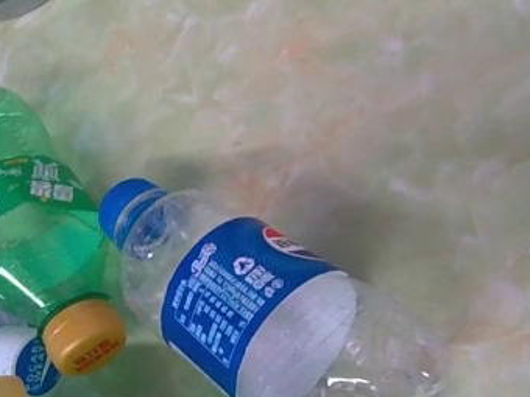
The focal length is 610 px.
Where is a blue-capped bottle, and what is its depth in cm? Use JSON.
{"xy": [332, 371], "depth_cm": 17.9}
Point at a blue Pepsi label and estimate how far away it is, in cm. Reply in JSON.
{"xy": [245, 267], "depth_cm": 19.9}
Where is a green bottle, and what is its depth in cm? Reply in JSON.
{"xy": [21, 217], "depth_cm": 25.1}
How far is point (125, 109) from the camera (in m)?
0.323
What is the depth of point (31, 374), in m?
0.247
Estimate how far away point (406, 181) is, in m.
0.242
